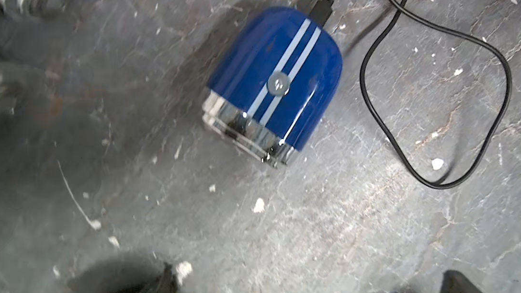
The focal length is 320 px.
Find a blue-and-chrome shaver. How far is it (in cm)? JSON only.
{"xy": [275, 79], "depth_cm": 14.8}
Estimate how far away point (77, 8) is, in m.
0.160
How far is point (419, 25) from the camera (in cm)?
19.4
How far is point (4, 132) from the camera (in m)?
0.156
